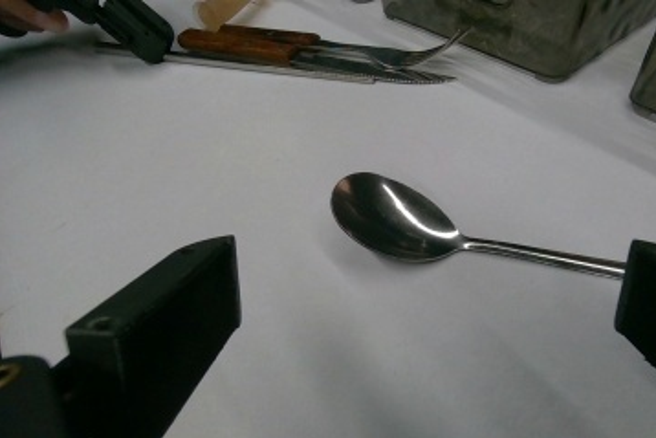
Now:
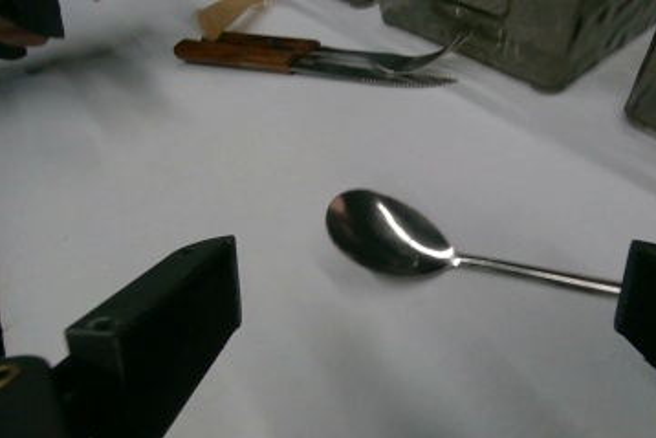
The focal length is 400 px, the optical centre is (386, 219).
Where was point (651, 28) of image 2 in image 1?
[653, 21]
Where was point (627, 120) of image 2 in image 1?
[633, 107]
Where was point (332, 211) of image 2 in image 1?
[338, 193]
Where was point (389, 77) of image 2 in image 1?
[389, 72]
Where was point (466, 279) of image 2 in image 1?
[474, 262]
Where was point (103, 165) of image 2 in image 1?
[102, 154]
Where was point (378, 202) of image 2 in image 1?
[384, 185]
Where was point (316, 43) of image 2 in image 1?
[315, 36]
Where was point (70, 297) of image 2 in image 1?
[67, 283]
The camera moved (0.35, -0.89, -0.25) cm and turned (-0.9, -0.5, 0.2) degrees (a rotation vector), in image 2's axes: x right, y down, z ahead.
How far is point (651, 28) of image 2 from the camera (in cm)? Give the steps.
Same point in image 1: (653, 21)
Lens distortion: small
Without the rotation = (653, 21) rotated by (0.9, 0.5, -0.2) degrees = (660, 11)
Shift in y = 11 - 28 = -17 px
Pixels from centre = 11 - 219 = -208 px
Depth = (focal length * move down - pixels from centre * move ahead) / shift = (400 * (-0.89) - (-208) * (-0.25)) / (-17) = (-356 - 52) / (-17) = -408 / (-17) = 24.0 cm
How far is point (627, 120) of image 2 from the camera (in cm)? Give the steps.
Same point in image 1: (633, 107)
Lens distortion: small
Without the rotation = (633, 107) rotated by (0.9, 0.5, -0.2) degrees = (639, 99)
Shift in y = 99 - 120 = -21 px
Pixels from centre = 99 - 219 = -120 px
Depth = (focal length * move down - pixels from centre * move ahead) / shift = (400 * (-0.89) - (-120) * (-0.25)) / (-21) = (-356 - 30) / (-21) = -386 / (-21) = 18.4 cm
